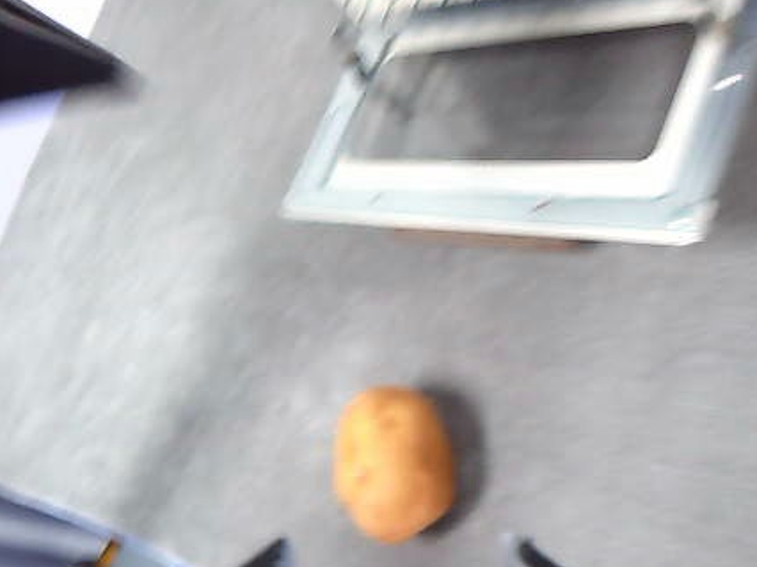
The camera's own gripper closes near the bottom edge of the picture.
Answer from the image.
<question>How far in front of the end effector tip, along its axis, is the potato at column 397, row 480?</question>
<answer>Around 10.0 in.</answer>
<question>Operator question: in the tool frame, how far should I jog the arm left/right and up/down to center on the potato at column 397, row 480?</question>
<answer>Left 0.2 in, down 4.5 in.</answer>
